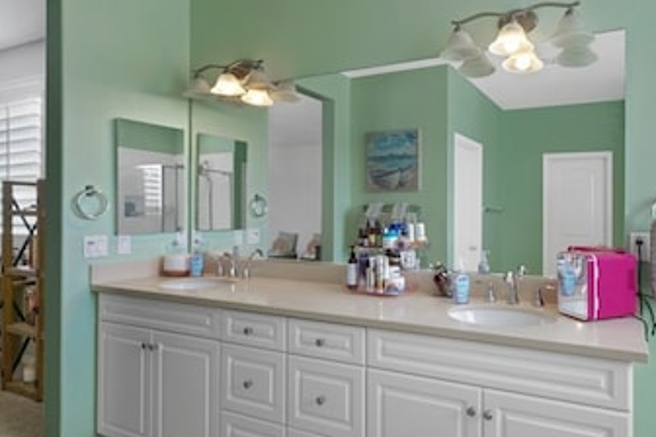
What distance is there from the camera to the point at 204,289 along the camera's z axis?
2.45 m

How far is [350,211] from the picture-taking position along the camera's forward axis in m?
2.37

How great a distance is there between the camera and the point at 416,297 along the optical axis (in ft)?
6.54

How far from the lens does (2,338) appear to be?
3.52 m

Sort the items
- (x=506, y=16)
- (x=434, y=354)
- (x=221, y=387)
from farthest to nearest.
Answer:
(x=221, y=387) → (x=506, y=16) → (x=434, y=354)

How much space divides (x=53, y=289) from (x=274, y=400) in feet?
4.42

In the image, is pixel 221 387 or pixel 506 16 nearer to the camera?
pixel 506 16

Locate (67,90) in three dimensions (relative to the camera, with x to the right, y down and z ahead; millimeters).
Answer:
(-1182, -608, 2533)

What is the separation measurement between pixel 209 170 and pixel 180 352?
1231mm

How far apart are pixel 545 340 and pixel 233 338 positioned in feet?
4.22

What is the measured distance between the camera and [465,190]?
1981mm

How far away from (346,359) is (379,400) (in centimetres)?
19

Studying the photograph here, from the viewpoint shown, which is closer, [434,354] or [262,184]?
[434,354]

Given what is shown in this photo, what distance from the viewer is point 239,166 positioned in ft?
9.75

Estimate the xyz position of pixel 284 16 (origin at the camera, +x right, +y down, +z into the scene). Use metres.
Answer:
(-0.19, -1.10, 2.62)

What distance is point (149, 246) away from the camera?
291cm

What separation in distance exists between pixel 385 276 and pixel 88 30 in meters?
1.95

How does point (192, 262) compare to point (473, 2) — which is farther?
point (192, 262)

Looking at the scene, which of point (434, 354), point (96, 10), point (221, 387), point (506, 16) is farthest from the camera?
point (96, 10)

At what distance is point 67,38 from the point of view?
255 centimetres

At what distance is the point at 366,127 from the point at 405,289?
0.84 m

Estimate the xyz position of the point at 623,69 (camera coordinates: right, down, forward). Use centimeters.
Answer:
(115, -58, 155)

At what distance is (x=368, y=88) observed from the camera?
2.30 meters
